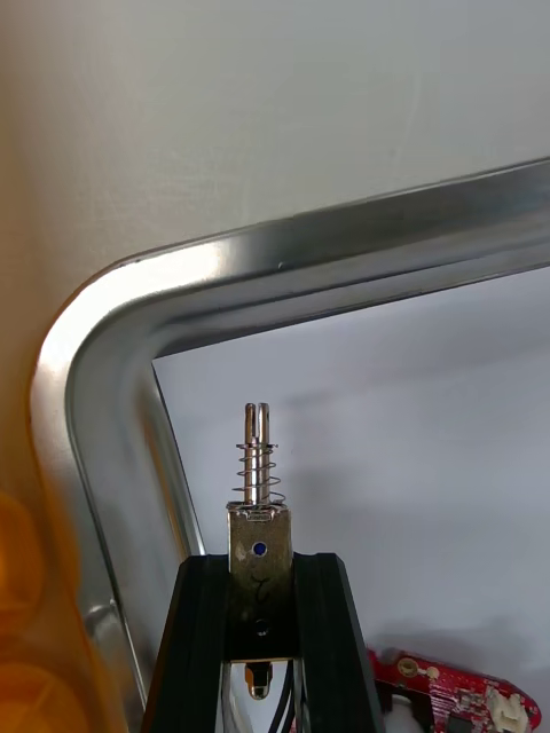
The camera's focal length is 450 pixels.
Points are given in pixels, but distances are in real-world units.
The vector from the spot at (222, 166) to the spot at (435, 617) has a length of 5.9 inches.
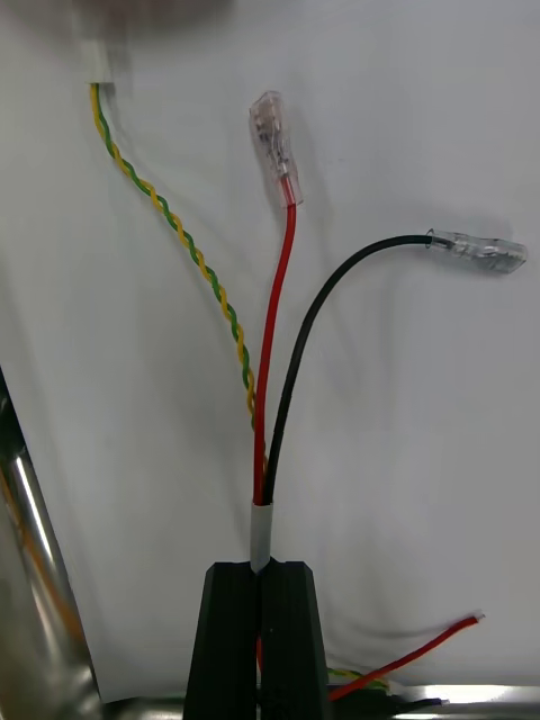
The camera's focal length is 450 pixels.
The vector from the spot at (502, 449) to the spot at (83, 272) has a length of 4.8 inches.
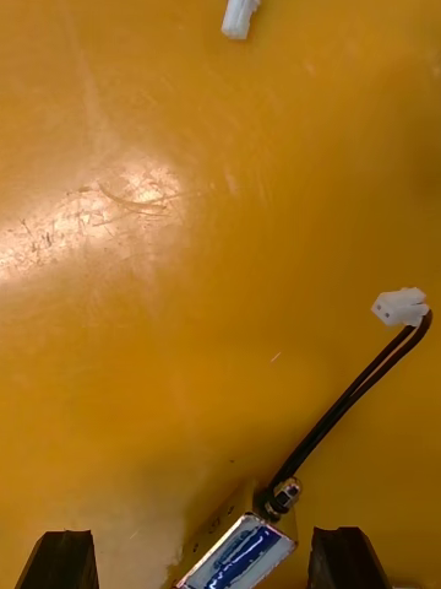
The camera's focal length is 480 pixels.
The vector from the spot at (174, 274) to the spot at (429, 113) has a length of 2.7 inches.
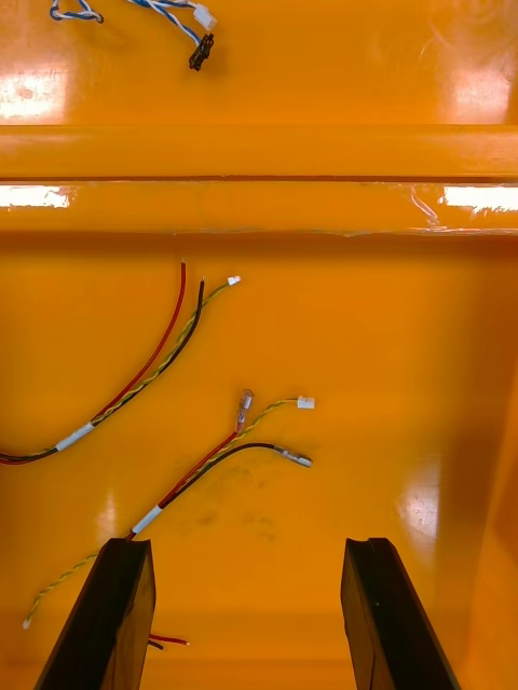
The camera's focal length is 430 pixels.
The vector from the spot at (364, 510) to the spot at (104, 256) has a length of 7.7 inches.
